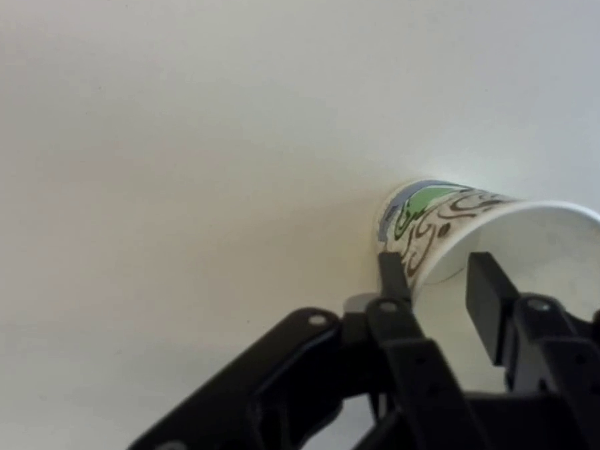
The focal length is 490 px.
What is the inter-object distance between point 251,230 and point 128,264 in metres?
0.067

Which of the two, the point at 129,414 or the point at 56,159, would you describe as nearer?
the point at 56,159

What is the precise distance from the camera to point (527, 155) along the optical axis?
0.840 ft

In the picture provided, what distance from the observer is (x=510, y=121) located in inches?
9.89

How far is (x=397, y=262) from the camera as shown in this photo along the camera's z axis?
0.154m

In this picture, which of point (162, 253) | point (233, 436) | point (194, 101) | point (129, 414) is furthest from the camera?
point (129, 414)

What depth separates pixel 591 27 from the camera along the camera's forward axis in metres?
0.239

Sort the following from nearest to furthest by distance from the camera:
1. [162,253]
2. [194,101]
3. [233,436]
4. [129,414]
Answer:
1. [233,436]
2. [194,101]
3. [162,253]
4. [129,414]

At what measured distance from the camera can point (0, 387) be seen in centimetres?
28.8

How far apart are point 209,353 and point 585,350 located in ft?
0.735

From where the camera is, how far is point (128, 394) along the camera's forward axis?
29.1 centimetres

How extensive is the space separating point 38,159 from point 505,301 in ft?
0.751

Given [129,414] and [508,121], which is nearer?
[508,121]

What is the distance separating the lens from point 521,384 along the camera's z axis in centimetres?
11.2

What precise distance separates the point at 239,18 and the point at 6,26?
4.15 inches

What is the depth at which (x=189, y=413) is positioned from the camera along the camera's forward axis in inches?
3.62

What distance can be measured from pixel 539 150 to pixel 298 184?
0.132 metres

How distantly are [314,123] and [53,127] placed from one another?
12.6 cm

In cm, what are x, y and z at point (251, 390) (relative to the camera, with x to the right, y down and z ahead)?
(-0.9, 3.2, 9.7)

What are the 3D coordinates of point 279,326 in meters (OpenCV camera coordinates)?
(-0.005, 0.024, 0.119)

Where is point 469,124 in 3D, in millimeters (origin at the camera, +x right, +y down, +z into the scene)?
(90, -53, 252)

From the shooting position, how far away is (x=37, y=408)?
11.50 inches

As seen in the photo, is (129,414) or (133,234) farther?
(129,414)
